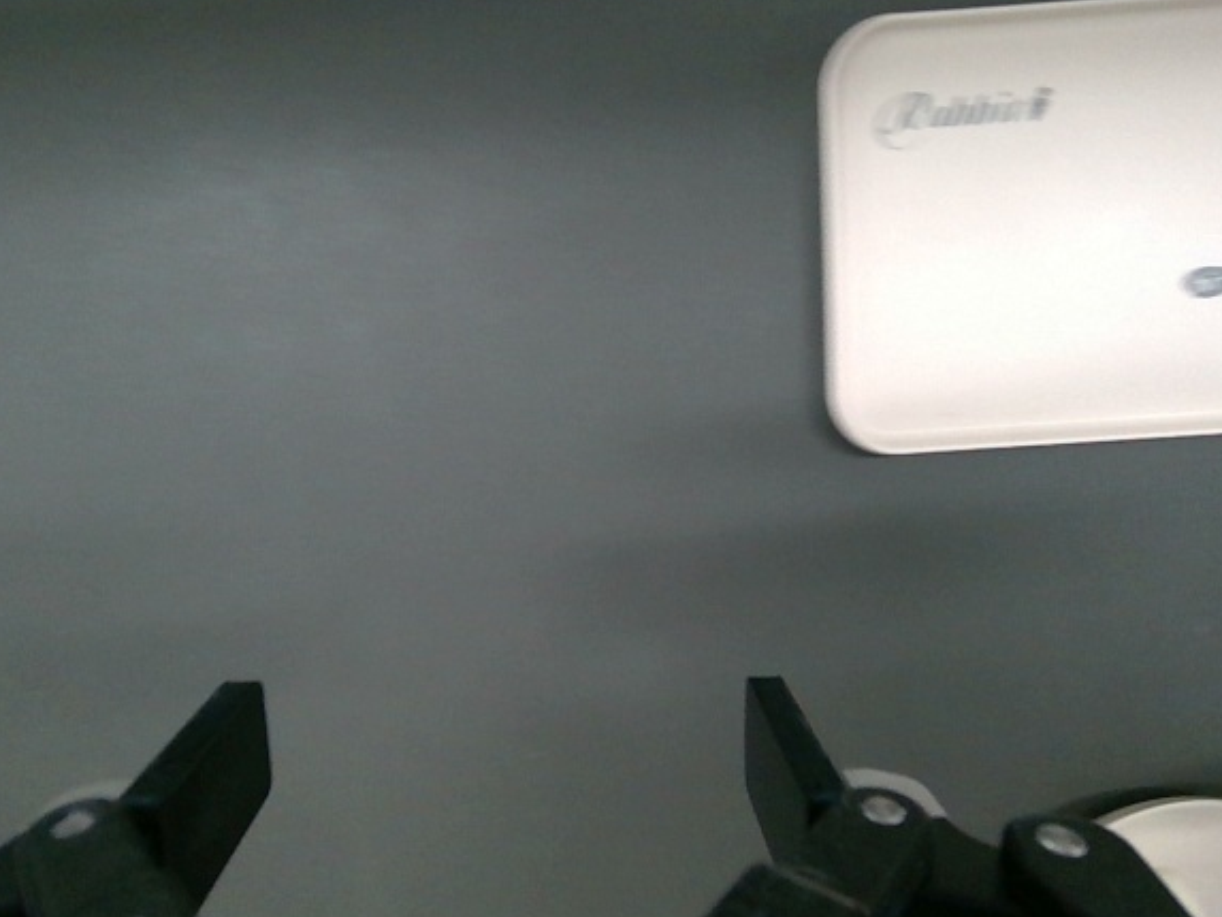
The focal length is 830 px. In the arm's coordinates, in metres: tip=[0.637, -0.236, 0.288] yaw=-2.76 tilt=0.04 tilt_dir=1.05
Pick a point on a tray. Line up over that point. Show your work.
Tray: at (1035, 242)
Going straight down, the gripper lands at: (559, 474)
Offset right in the image ≈ 0.252 m
Offset up in the image ≈ 0.119 m
Image right, in the arm's axes = (cos(yaw), sin(yaw)) = (cos(-2.76), sin(-2.76)) = (-0.928, -0.372)
Image up, in the arm's axes = (-sin(yaw), cos(yaw)) = (0.372, -0.928)
Move = offset right × image right + offset up × image up = 0.252 × (-0.928, -0.372) + 0.119 × (0.372, -0.928) = (-0.190, -0.204) m
New position = tip + move = (0.637, -0.236) + (-0.190, -0.204) = (0.447, -0.440) m
Distance to move = √((-0.190)² + (-0.204)²) = 0.279 m
Lined up before the move (within 0.02 m)? 0.279 ≥ 0.02, so no
